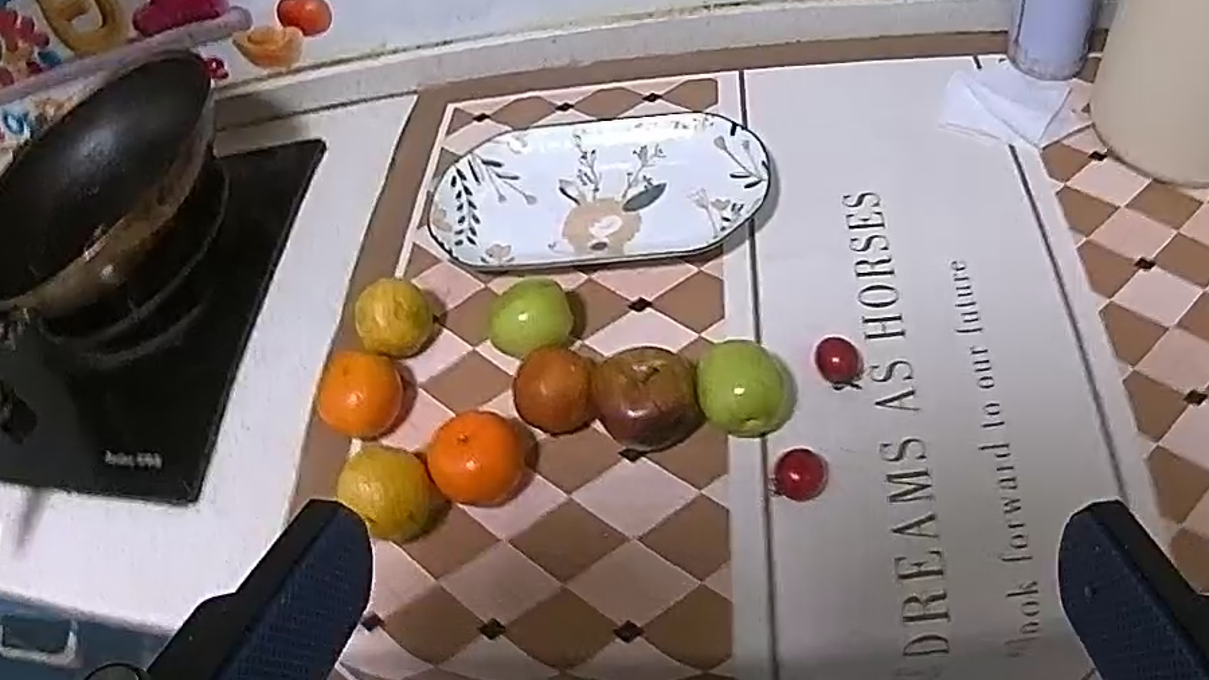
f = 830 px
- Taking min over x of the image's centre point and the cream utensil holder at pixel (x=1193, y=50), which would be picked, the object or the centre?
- the centre
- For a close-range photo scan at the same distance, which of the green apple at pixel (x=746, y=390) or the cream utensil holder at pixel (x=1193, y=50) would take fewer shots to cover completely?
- the green apple
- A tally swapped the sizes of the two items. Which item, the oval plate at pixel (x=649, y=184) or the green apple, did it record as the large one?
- the green apple
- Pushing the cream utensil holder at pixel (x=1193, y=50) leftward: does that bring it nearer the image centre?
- yes
